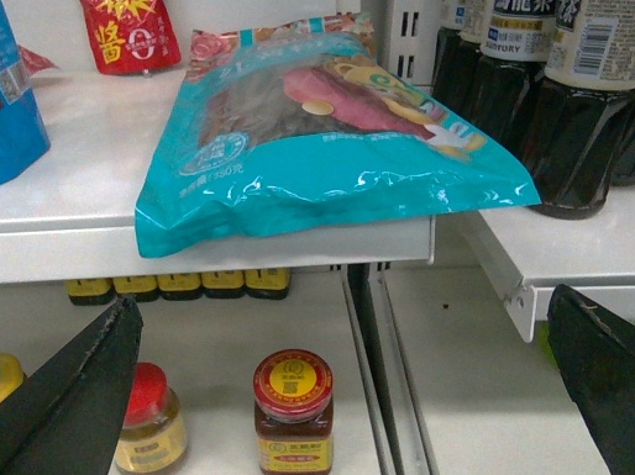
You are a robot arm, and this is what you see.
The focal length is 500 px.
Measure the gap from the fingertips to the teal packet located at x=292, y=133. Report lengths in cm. 19.3
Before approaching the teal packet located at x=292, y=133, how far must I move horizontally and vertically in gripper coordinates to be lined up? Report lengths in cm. 0.9 left and 3.8 down
